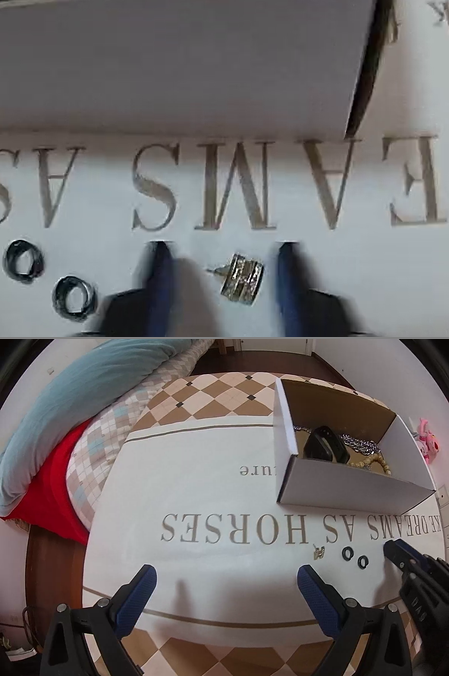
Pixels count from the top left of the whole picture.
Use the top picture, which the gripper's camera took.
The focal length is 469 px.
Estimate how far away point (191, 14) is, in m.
0.09
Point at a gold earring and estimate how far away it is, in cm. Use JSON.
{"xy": [244, 278], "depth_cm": 13.1}
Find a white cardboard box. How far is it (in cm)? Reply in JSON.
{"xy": [106, 69], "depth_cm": 11.6}
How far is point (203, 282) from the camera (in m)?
0.13
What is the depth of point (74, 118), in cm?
14.6
